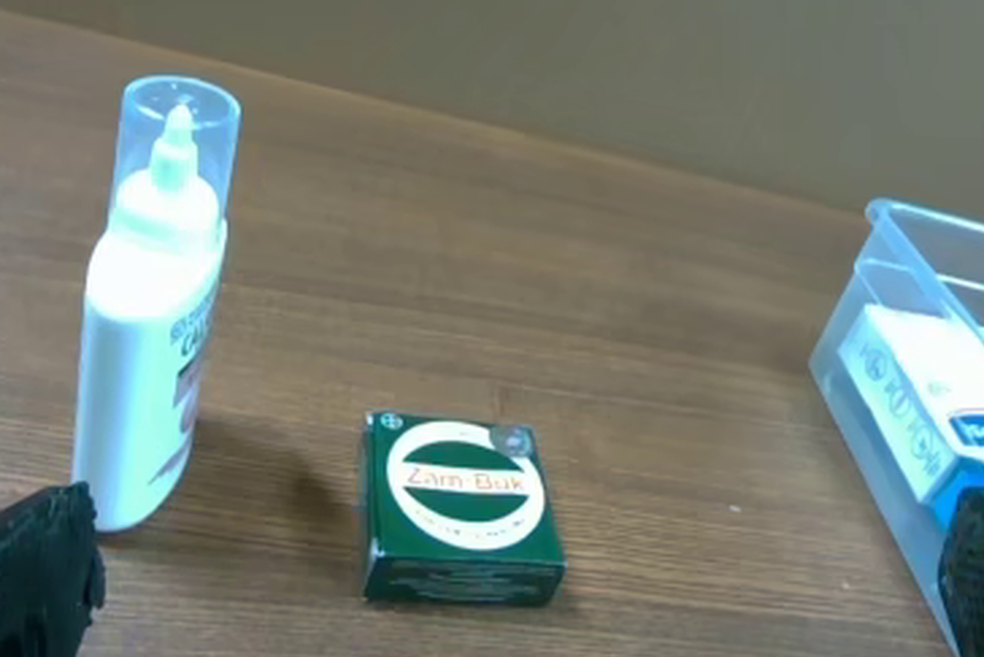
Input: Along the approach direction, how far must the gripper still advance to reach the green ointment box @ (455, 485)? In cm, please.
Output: ~15.5 cm
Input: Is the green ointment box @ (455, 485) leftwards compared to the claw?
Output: Yes
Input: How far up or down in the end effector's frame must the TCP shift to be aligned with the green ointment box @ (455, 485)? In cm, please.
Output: Down 13.7 cm
